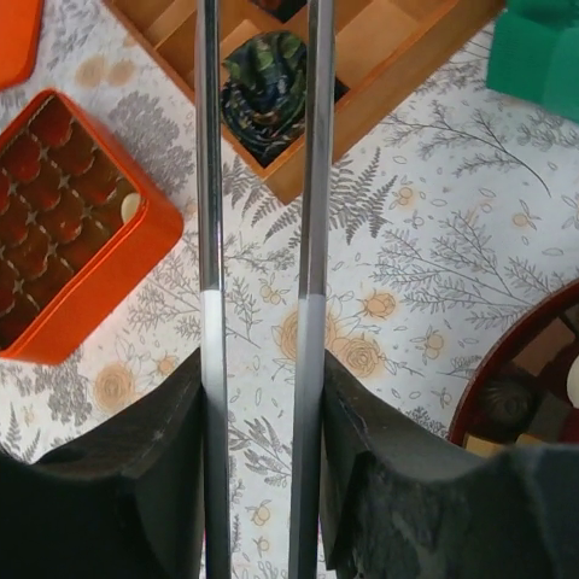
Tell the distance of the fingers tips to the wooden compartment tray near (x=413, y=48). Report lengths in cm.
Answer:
29.3 centimeters.
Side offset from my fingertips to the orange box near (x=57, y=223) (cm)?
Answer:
Left 17.8 centimeters.
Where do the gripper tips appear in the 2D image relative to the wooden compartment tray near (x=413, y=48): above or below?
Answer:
Below.
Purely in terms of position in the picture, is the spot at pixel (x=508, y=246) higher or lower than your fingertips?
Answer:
Higher.
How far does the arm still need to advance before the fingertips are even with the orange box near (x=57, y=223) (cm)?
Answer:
25.0 centimeters.
